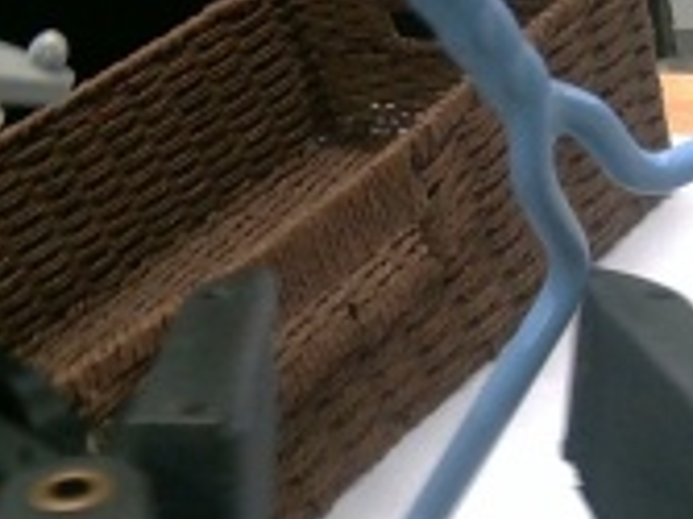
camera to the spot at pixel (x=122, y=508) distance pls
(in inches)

2.6 inches

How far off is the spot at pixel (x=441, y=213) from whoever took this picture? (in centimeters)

33.4 centimeters

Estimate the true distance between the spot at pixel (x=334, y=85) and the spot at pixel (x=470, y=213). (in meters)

0.257 meters

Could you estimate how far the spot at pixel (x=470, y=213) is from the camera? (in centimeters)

34.7 centimeters

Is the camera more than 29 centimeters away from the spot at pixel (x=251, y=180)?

yes

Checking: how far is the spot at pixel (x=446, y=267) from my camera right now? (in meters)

0.351 meters

